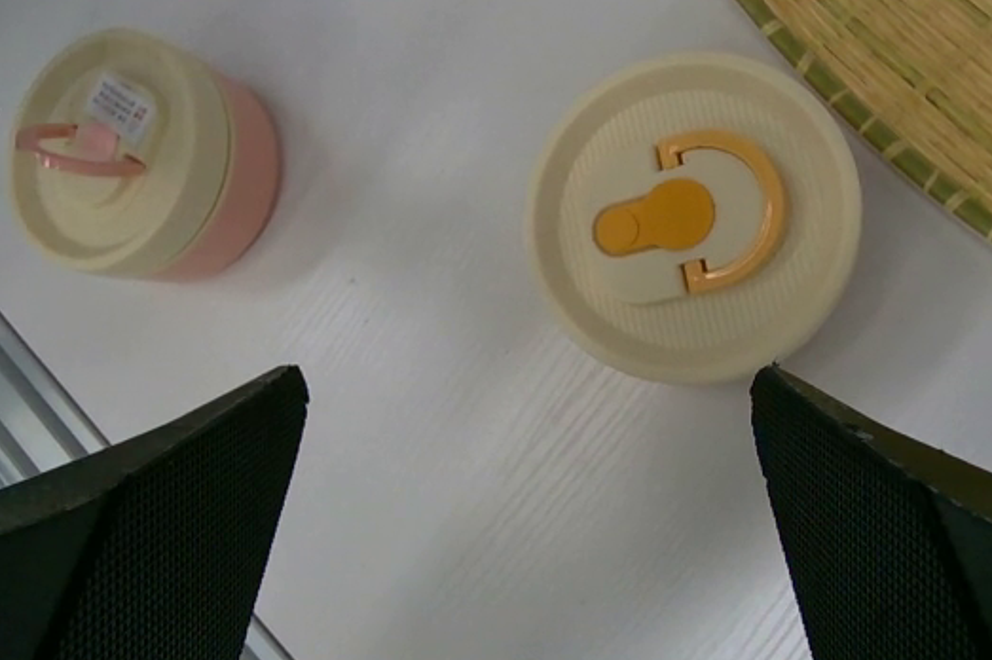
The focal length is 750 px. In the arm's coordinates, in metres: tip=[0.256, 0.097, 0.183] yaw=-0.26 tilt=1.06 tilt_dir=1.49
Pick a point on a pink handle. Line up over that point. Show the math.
Pink handle: at (31, 137)
Where the gripper would land: (648, 392)
Gap right in the image ≈ -0.286 m
Gap up in the image ≈ 0.118 m
Image right, in the arm's axes = (cos(yaw), sin(yaw)) = (cos(-0.26), sin(-0.26)) = (0.966, -0.257)
Image up, in the arm's axes = (-sin(yaw), cos(yaw)) = (0.257, 0.966)
Move = gap right × image right + gap up × image up = -0.286 × (0.966, -0.257) + 0.118 × (0.257, 0.966) = (-0.246, 0.187) m
Target = tip + move = (0.256, 0.097) + (-0.246, 0.187) = (0.010, 0.284) m
Length of the move = √((-0.246)² + 0.187²) = 0.309 m
Lined up before moving (within 0.02 m)? 0.309 ≥ 0.02, so no
